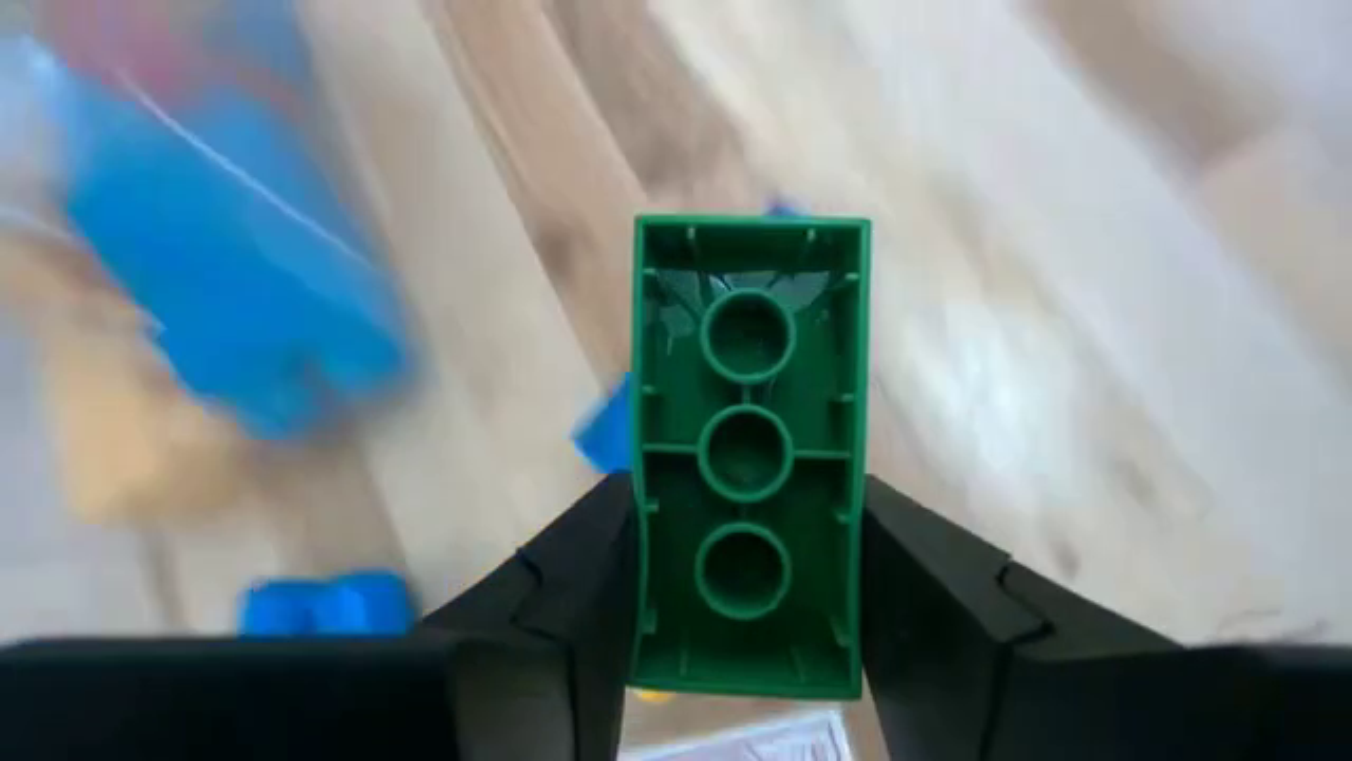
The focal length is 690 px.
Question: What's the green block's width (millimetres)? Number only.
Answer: 31

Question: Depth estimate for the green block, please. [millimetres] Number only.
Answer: 96

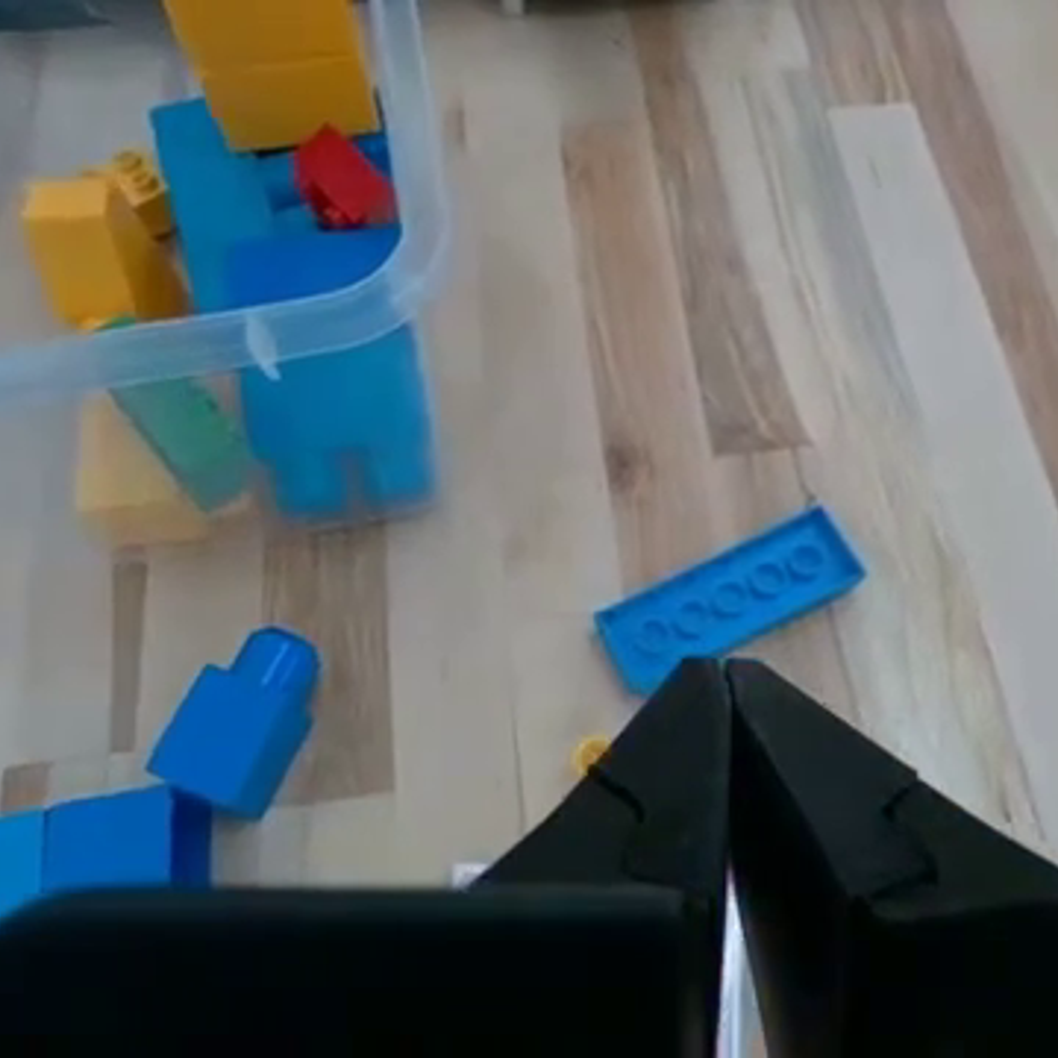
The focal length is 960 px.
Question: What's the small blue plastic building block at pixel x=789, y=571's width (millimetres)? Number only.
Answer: 32

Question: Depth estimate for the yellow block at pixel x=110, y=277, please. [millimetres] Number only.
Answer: 357

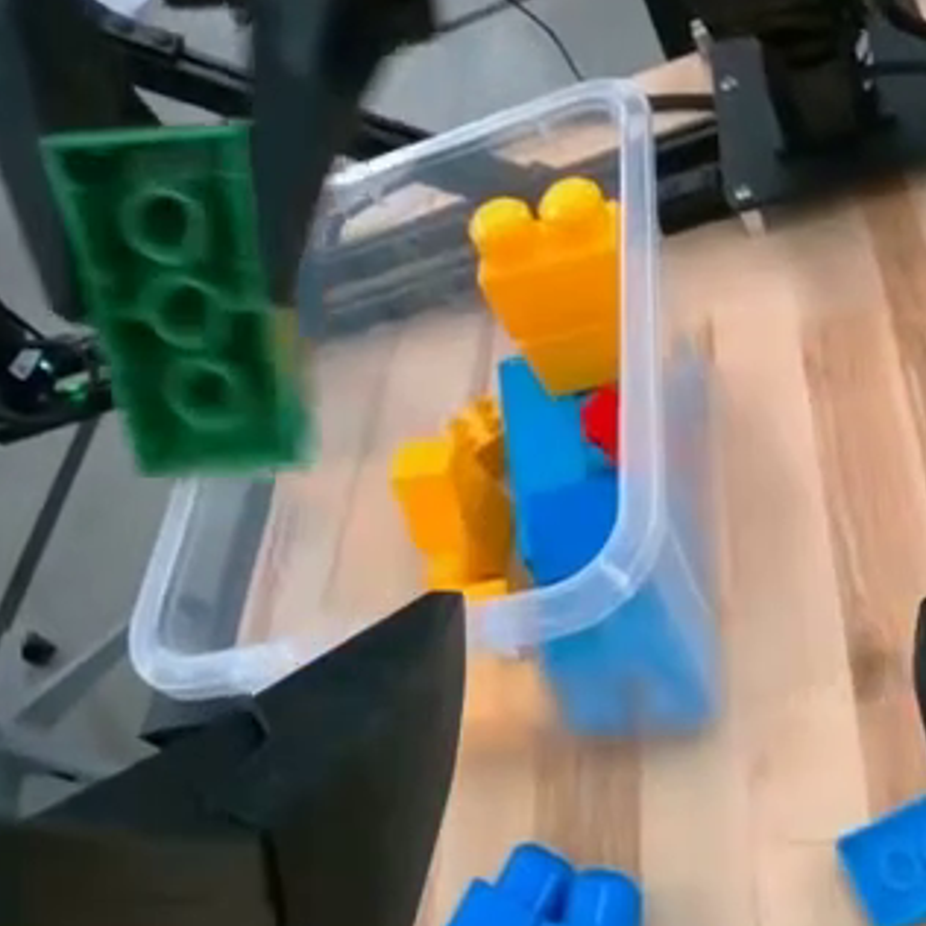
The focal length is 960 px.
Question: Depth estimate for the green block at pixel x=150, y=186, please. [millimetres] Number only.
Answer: 163

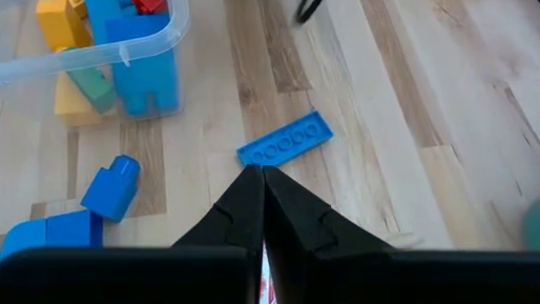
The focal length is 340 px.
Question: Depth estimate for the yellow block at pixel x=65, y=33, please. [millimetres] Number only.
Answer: 367

